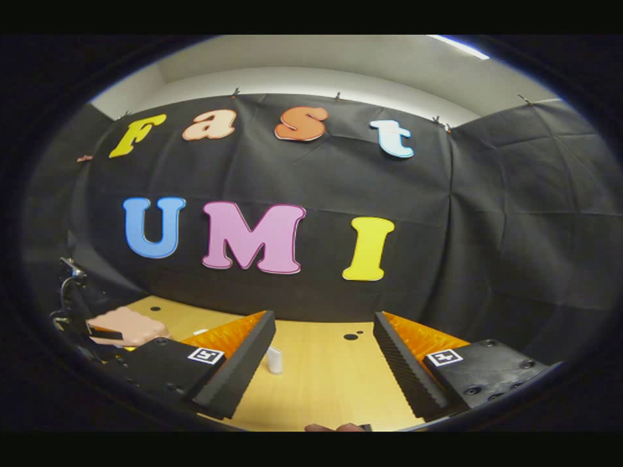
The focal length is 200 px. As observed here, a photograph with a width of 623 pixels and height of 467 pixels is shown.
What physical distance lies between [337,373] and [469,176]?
39.59 inches

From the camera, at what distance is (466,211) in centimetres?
61.4

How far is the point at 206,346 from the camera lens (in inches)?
3.00

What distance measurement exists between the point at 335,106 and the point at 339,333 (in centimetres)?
108.7

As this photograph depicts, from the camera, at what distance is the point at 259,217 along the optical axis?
0.675m

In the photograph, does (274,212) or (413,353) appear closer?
(413,353)

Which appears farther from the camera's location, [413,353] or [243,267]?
[243,267]

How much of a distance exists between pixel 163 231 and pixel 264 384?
2.479ft

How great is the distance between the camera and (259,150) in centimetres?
65.7

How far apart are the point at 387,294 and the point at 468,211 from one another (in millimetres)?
536

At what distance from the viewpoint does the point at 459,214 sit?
0.647m

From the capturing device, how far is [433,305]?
0.684 metres

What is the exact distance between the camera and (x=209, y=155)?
2.136 ft

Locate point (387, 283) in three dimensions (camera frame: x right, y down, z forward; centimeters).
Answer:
(29.7, 22.1, 71.1)

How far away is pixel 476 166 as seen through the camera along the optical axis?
55.2cm

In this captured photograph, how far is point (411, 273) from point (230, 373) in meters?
0.797

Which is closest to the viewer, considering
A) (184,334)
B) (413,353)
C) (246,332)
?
(413,353)

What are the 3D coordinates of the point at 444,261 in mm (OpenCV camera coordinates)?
(565, 121, 683)

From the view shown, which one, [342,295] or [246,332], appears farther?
[342,295]

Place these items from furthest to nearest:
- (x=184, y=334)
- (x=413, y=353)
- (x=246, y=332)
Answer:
1. (x=184, y=334)
2. (x=246, y=332)
3. (x=413, y=353)

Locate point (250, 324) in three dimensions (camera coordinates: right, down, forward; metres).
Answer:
(-0.043, 0.070, 0.116)

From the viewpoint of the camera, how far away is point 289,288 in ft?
2.309

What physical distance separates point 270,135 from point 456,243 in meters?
0.896
